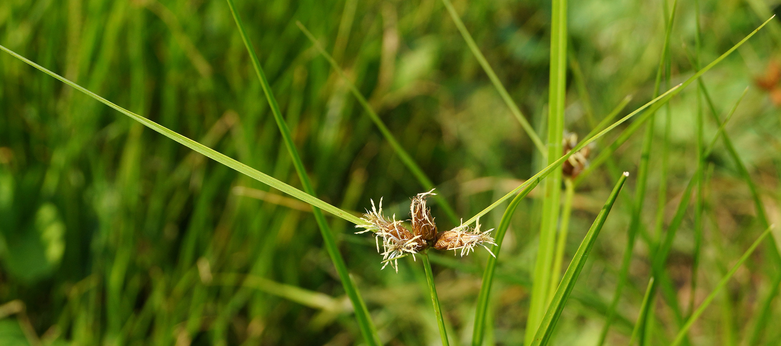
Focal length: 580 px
(1) How far does the camera sit from the brown seed head near x=464, y=239?
[1] 1.6 cm
[2] 3.3 cm
[3] 13.8 cm
[4] 6.8 cm
Solution: 3
(2) width of the brown seed head near x=464, y=239?
Solution: 0.7 cm
(3) Check the length of the brown seed head near x=464, y=239.
[1] 1.4 cm
[2] 2.9 cm
Solution: 1
(4) Give me the depth of the narrow grass leaf near x=384, y=129.
[1] 62.6 cm
[2] 36.1 cm
[3] 12.0 cm
[4] 20.9 cm
Solution: 4
(5) Distance from the brown seed head near x=464, y=239 to the narrow grass leaf near x=384, y=129?
[1] 37.9 cm
[2] 3.6 cm
[3] 7.9 cm
[4] 17.4 cm
Solution: 3
